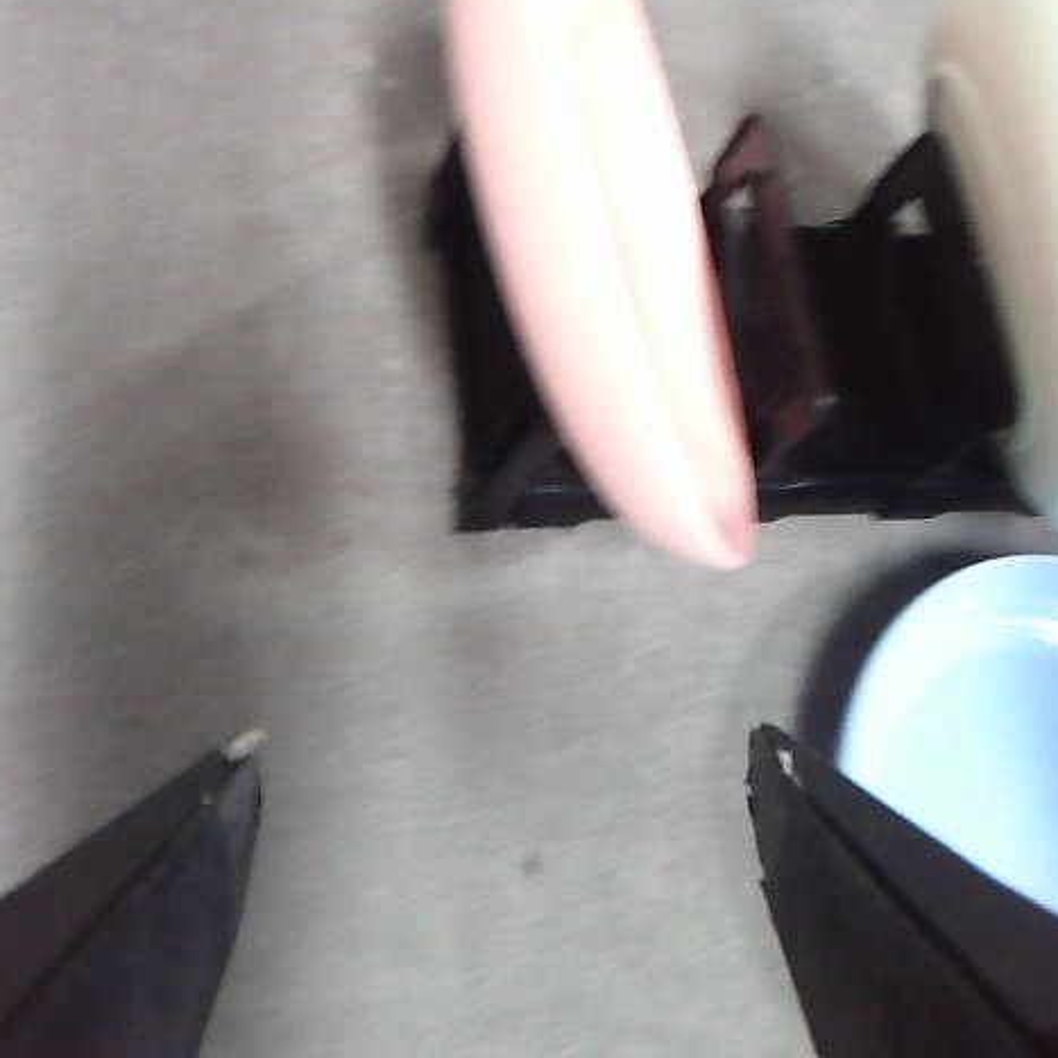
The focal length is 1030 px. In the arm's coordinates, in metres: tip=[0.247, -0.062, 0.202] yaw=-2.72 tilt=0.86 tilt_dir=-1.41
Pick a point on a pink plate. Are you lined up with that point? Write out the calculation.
Pink plate: pixel (603, 268)
Going straight down, the gripper lands at: (325, 913)
Error right in the picture ≈ 0.029 m
Error up in the picture ≈ 0.106 m
Picture right, in the arm's axes = (cos(yaw), sin(yaw)) = (cos(-2.72), sin(-2.72)) = (-0.912, -0.409)
Picture up, in the arm's axes = (-sin(yaw), cos(yaw)) = (0.409, -0.912)
Move = error right × picture right + error up × picture up = 0.029 × (-0.912, -0.409) + 0.106 × (0.409, -0.912) = (0.017, -0.109) m
Target = tip + move = (0.247, -0.062) + (0.017, -0.109) = (0.264, -0.171) m
Length of the move = √(0.017² + (-0.109)²) = 0.110 m
Lined up (within 0.02 m)? 0.110 ≥ 0.02, so no
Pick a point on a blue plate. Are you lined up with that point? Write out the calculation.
Blue plate: pixel (1056, 744)
Going straight down, the gripper lands at: (325, 913)
Error right in the picture ≈ 0.250 m
Error up in the picture ≈ 0.060 m
Picture right, in the arm's axes = (cos(yaw), sin(yaw)) = (cos(-2.72), sin(-2.72)) = (-0.912, -0.409)
Picture up, in the arm's axes = (-sin(yaw), cos(yaw)) = (0.409, -0.912)
Move = error right × picture right + error up × picture up = 0.250 × (-0.912, -0.409) + 0.060 × (0.409, -0.912) = (-0.203, -0.157) m
Target = tip + move = (0.247, -0.062) + (-0.203, -0.157) = (0.044, -0.219) m
Length of the move = √((-0.203)² + (-0.157)²) = 0.257 m
Lined up (within 0.02 m)? 0.257 ≥ 0.02, so no
